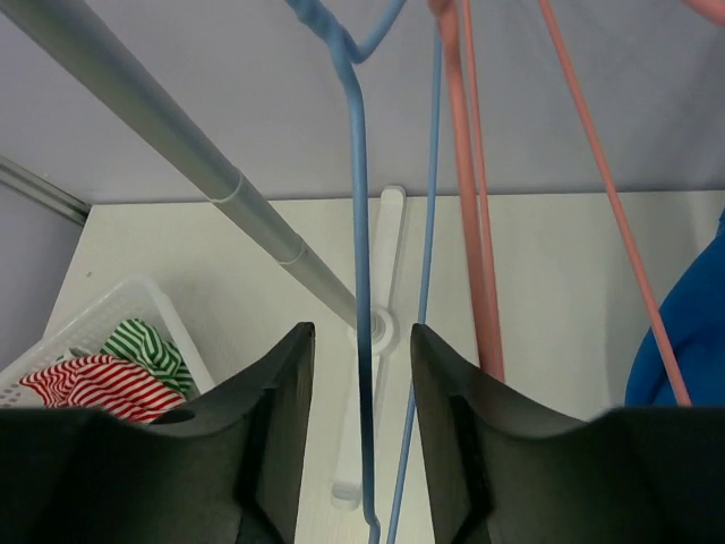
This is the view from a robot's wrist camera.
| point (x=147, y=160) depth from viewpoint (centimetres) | 58.7 |
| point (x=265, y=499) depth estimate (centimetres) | 7.6 |
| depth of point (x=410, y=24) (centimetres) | 34.0 |
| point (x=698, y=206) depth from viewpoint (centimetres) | 47.9 |
